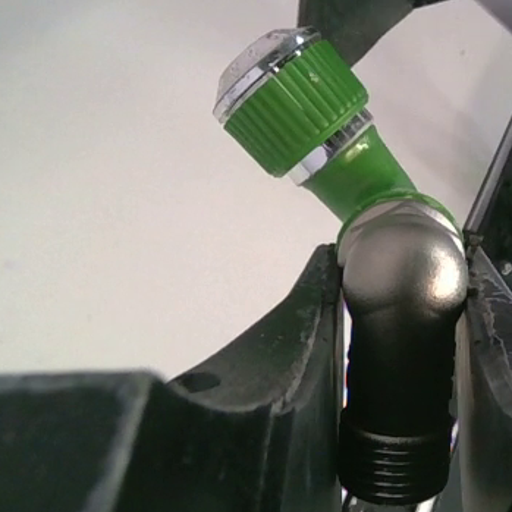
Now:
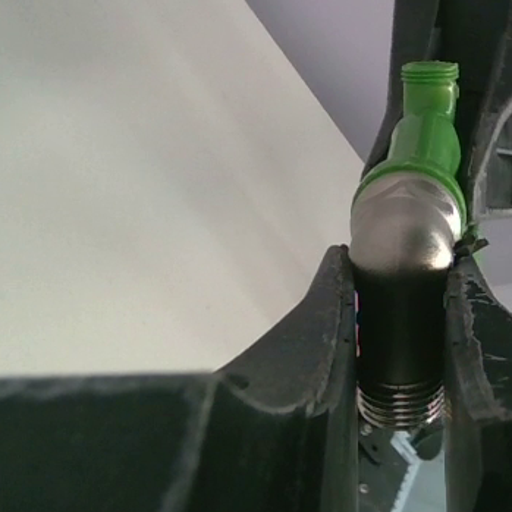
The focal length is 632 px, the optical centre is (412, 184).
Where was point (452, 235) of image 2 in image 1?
moved
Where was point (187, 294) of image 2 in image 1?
hidden
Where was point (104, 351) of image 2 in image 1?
[220, 245]
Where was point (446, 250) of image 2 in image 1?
moved
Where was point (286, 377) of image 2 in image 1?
on the gripper
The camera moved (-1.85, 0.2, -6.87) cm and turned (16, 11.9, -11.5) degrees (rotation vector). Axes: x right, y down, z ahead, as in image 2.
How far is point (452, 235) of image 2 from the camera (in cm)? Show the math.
In image 1: it moved, so can't triangulate
Depth by eye ≈ 12.7 cm
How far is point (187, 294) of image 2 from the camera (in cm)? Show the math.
In image 1: hidden, so can't triangulate
Depth by eye ≈ 54.0 cm
